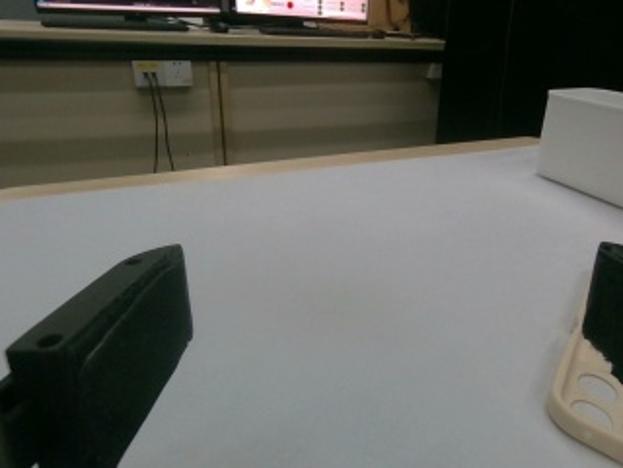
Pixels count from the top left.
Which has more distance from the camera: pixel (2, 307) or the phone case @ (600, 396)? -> Pixel (2, 307)
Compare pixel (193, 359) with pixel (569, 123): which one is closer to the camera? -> Pixel (193, 359)
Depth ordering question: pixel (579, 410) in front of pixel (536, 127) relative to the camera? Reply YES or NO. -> YES
